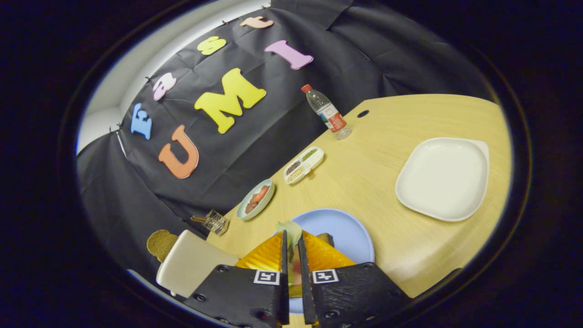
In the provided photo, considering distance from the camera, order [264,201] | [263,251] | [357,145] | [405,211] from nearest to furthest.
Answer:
[263,251], [405,211], [357,145], [264,201]

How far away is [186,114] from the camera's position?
2.154 ft

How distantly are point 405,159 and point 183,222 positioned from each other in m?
1.186

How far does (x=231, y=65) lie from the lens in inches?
24.08

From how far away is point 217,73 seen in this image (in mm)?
611

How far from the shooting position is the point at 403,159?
0.708 feet

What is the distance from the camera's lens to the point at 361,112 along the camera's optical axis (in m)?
0.555

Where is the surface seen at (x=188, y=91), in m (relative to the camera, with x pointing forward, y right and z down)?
(0.610, -0.679, -0.546)

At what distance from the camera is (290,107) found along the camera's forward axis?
742 mm

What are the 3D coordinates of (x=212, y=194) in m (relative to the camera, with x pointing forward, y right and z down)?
(0.795, -0.524, 0.204)

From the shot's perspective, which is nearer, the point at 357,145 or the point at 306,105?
the point at 357,145

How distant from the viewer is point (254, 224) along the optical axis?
0.426 meters

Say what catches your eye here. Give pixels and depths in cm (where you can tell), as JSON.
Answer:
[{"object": "white tray", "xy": [444, 178]}, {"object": "blue plate", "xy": [350, 232], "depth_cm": 17.0}, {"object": "toaster", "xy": [191, 266]}, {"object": "bread slice", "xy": [160, 243]}, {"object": "counter", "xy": [378, 181], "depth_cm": 22.9}, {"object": "leafy greens", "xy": [291, 231]}]

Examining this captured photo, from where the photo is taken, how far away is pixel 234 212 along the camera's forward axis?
2.294ft

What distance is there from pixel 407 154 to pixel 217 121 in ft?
2.837

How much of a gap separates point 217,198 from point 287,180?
586 mm

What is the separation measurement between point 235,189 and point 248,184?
90 mm

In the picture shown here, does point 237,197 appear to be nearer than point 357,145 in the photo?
No
